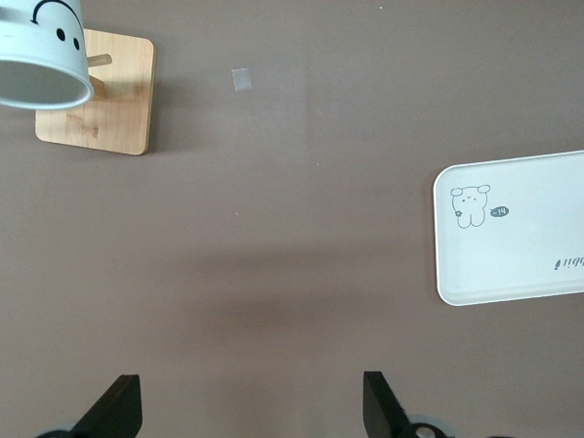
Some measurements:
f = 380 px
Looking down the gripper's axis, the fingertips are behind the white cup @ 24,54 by 0.112m.
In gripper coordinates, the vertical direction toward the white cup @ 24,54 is up.
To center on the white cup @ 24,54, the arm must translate left.
